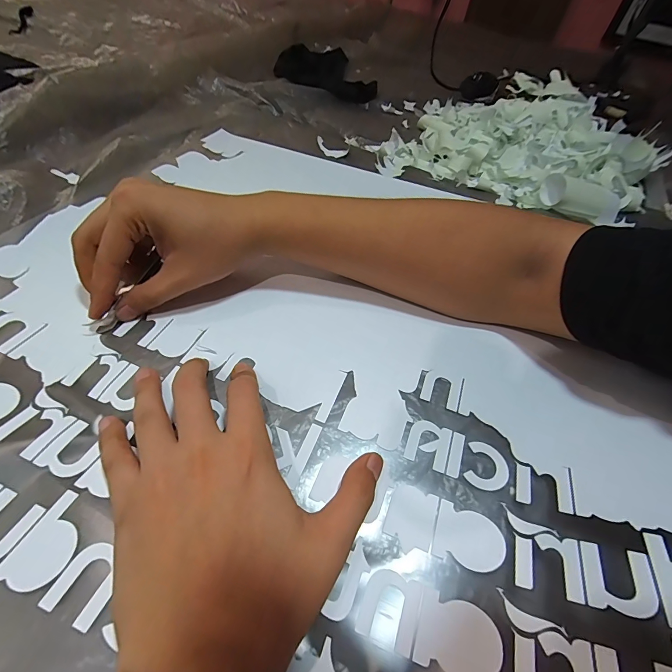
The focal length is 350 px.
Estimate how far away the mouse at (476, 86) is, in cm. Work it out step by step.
Edge pixels: (459, 91), (499, 79)
Actual size ~ 7.5 cm
Size in the image = sqrt((499 - 459)**2 + (91 - 79)**2) = 42 px
Distance from the camera = focal length * actual size / size in the image = 350 * 7.5 / 42 = 62.5 cm
